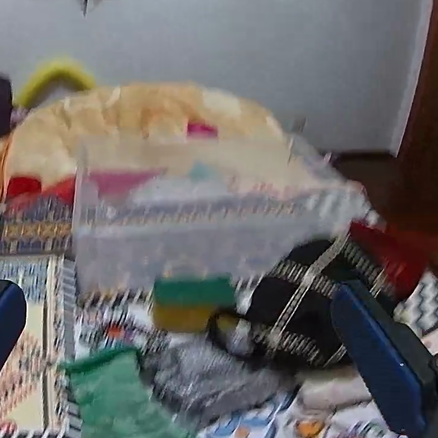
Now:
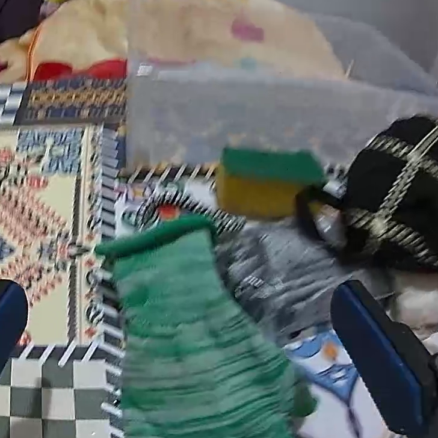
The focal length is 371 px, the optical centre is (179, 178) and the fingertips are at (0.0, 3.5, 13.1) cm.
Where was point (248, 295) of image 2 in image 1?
[170, 394]
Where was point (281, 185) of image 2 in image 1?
[198, 308]
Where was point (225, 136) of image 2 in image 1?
[163, 262]
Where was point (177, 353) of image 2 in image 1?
[114, 436]
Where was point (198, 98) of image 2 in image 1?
[140, 237]
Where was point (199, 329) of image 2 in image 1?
[129, 421]
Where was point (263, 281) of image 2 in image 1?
[180, 385]
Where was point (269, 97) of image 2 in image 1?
[200, 230]
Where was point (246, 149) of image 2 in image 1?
[173, 279]
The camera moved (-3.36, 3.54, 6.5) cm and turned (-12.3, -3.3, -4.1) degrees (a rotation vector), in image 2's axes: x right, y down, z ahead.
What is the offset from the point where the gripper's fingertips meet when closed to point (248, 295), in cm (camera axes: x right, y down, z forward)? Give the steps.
Same point in image 1: (170, 394)
Lens distortion: too large to triangulate
Depth ≈ 16.2 cm
Right of the camera ≈ 3.2 cm
Down from the camera ≈ 5.4 cm
Offset = (right, down, depth) - fingertips = (3.2, 5.4, 16.2) - (0.0, 3.5, 13.1) = (3.2, 1.9, 3.1) cm
Between the fingers? no
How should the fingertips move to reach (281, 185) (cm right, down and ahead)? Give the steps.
Same point in image 1: (198, 308)
Lens distortion: small
Without the rotation = (198, 308) rotated by (12.3, 3.3, 4.1) degrees = (212, 226)
Parallax in x = 212 - 281 = -69 px
Pixels from centre = 212 - 179 = 33 px
Depth = (focal length · move right - pixels from centre · move ahead) / parallax = (371 · (-3.36) - 33 · 6.5) / (-69) = (-1246.56 - 214.5) / (-69) = -1461.06 / (-69) = 21.2 cm
Right of the camera ≈ 6.0 cm
Down from the camera ≈ 0.4 cm
Offset = (right, down, depth) - fingertips = (6.0, 0.4, 21.2) - (0.0, 3.5, 13.1) = (6.0, -3.1, 8.1) cm
Between the fingers? no
